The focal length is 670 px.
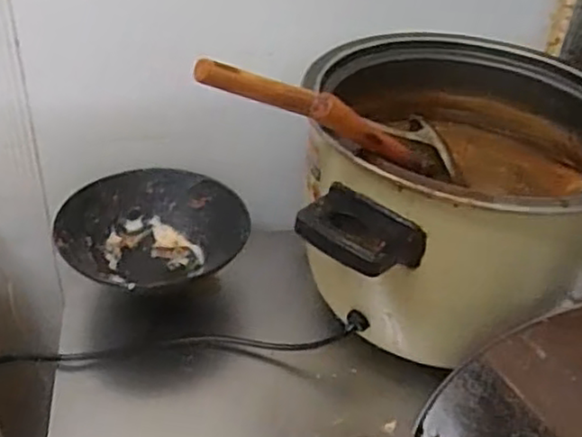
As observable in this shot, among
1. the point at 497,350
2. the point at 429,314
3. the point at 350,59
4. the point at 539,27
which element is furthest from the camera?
the point at 539,27

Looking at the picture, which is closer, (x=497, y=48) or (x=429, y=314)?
(x=429, y=314)

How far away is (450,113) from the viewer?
745 millimetres

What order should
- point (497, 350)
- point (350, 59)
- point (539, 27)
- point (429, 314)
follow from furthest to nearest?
point (539, 27), point (350, 59), point (429, 314), point (497, 350)

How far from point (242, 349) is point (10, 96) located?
35.4 centimetres

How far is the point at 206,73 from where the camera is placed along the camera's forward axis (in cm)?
46.4

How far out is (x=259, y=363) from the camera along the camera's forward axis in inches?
26.15

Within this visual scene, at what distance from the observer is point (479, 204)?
0.48 metres

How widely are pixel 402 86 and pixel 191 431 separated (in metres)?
0.42

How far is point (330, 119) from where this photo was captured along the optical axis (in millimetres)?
496

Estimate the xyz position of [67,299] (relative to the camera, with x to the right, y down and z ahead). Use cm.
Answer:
(-28.6, 10.3, 86.7)

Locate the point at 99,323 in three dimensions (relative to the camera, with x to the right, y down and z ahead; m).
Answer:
(-0.248, 0.135, 0.880)

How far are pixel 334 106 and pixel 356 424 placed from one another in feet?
0.97

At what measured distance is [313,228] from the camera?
527 millimetres

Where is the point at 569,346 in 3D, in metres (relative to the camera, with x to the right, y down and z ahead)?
(0.190, 0.087, 0.453)

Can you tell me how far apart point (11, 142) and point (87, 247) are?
5.89 inches

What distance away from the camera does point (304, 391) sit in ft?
2.10

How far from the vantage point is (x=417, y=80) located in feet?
2.41

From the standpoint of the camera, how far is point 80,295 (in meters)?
0.87

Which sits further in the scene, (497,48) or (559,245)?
(497,48)

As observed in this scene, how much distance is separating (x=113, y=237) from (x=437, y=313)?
1.188ft

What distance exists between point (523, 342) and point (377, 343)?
19.0 centimetres

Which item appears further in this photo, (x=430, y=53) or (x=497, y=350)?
(x=430, y=53)
